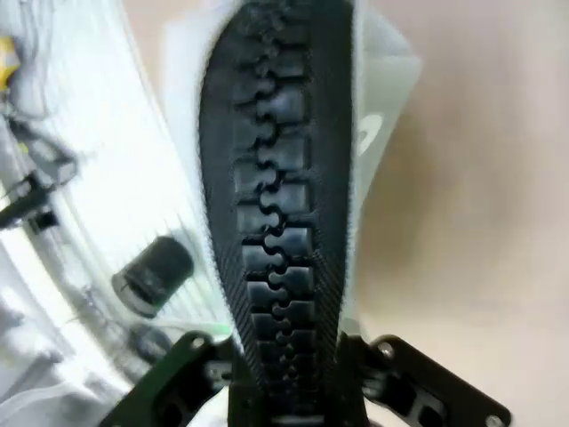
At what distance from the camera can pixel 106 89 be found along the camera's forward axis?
375 millimetres

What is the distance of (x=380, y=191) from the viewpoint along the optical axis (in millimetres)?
180

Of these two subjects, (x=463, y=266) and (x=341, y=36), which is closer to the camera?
(x=341, y=36)

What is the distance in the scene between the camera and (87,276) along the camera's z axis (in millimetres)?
607

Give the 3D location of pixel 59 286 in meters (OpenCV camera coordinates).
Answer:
(-0.469, 0.137, 0.553)

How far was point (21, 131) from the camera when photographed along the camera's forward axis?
45.7 centimetres

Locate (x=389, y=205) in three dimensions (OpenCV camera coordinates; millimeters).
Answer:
(61, -9, 182)

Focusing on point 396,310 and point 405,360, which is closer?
point 405,360

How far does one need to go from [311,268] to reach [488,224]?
0.510ft

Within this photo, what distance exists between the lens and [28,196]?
331 millimetres

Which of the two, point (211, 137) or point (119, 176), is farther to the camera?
point (119, 176)

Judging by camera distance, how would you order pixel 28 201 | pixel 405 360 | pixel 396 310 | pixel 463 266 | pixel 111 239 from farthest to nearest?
1. pixel 111 239
2. pixel 28 201
3. pixel 396 310
4. pixel 463 266
5. pixel 405 360

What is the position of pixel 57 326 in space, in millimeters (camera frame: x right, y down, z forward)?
(-541, 251, 613)

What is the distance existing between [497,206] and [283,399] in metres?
0.157

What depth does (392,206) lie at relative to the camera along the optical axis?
18.2cm

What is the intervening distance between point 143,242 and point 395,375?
48.4 cm

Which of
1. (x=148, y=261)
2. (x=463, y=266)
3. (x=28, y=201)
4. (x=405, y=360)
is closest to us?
(x=405, y=360)

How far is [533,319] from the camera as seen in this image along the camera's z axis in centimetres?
18.1

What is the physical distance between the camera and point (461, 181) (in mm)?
160

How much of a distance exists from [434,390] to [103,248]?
60.9 cm

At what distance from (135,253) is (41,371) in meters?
0.701

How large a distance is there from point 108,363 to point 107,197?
0.393m

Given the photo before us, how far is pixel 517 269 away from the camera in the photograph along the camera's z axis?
0.170m
